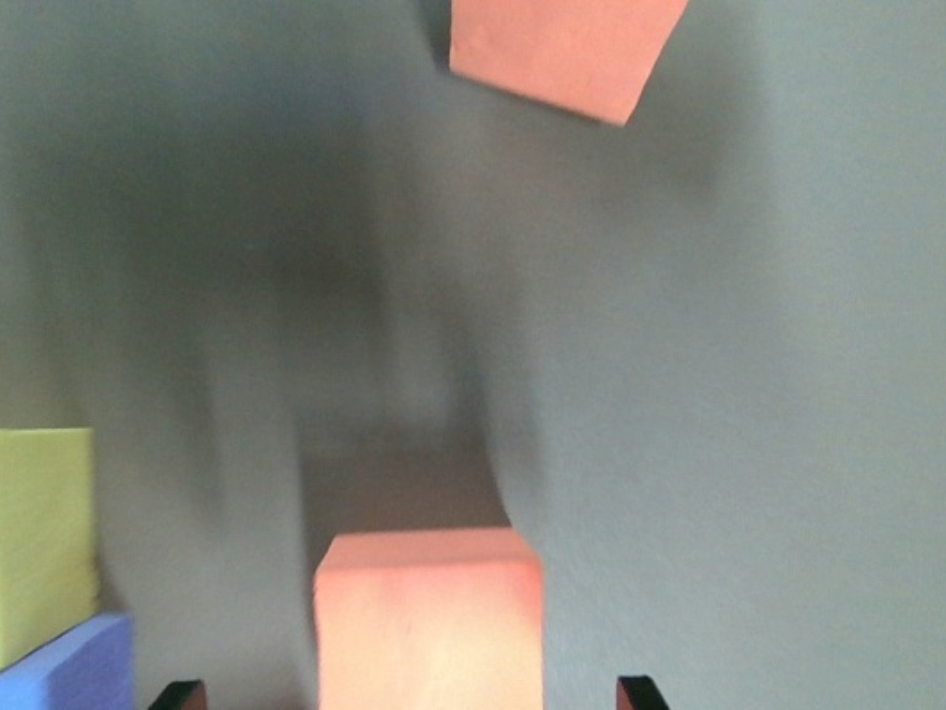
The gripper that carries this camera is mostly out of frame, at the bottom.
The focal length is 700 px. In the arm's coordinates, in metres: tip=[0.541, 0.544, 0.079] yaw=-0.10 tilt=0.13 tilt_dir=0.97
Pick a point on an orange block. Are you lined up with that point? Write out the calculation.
Orange block: pixel (429, 617)
Going straight down, the gripper lands at: (413, 666)
Gap right in the image: about 0.004 m
Gap up in the image: about 0.011 m
Image right, in the arm's axes = (cos(yaw), sin(yaw)) = (cos(-0.10), sin(-0.10)) = (0.995, -0.100)
Image up, in the arm's axes = (-sin(yaw), cos(yaw)) = (0.100, 0.995)
Move = gap right * image right + gap up * image up = 0.004 * (0.995, -0.100) + 0.011 * (0.100, 0.995) = (0.005, 0.011) m
Target = tip + move = (0.541, 0.544) + (0.005, 0.011) = (0.546, 0.555) m
Distance to move = sqrt(0.005^2 + 0.011^2) = 0.012 m
Lined up (within 0.02 m)? 0.012 < 0.02, so yes
